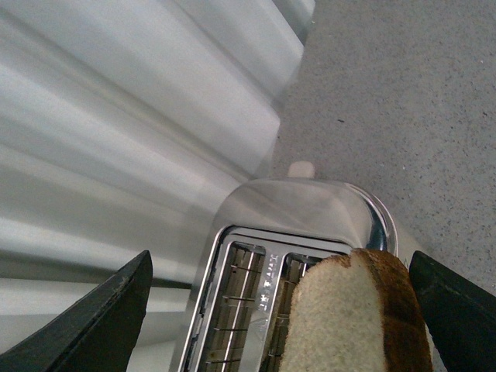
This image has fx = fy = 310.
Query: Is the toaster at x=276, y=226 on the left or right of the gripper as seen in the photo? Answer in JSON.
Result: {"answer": "right"}
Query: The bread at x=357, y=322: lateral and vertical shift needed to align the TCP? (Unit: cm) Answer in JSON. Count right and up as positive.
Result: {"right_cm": 3, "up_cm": -2}
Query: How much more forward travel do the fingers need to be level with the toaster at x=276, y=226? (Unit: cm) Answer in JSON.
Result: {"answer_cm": 11}
